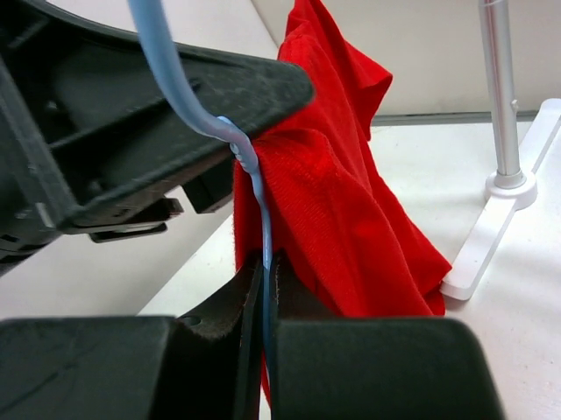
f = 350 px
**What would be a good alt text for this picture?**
A black gripper with a light blue cord in front of it is next to a bright red cloth above a white surface.

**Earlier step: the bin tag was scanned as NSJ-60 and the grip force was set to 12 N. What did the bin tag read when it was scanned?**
NSJ-60

**How far is point (517,52) from where the picture was taken (millimeters)? Just the number.**
530

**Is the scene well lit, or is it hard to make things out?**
It is brightly lit, and the main things are easy to make out.

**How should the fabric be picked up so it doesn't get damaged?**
Pinch it gently and lift without tugging.

